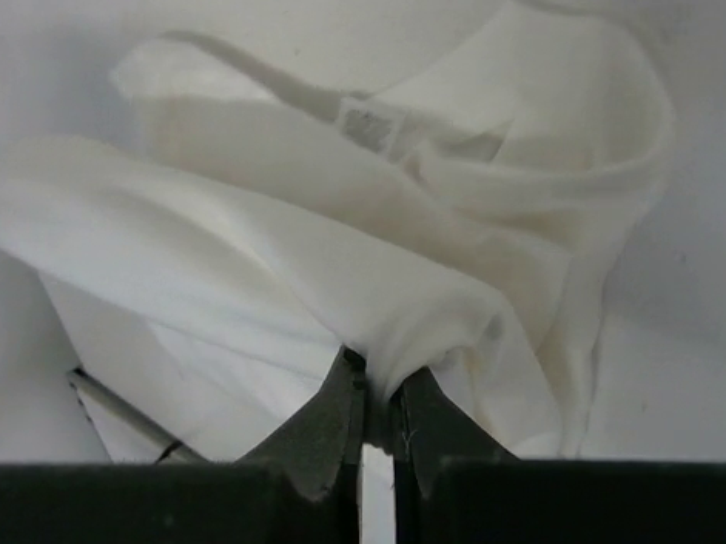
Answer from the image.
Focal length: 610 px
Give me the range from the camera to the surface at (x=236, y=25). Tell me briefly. It's about 10 inches away.
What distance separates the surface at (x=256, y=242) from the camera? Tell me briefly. Somewhere near 7 inches.
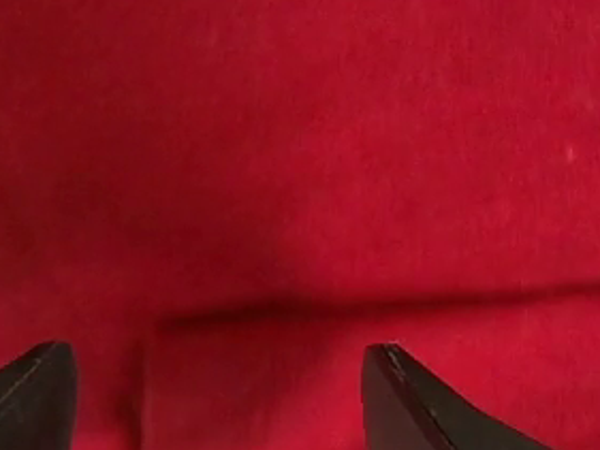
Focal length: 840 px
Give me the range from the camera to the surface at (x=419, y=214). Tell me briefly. It's about 7 inches away.
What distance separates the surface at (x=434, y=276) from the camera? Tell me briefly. Somewhere near 7 inches.
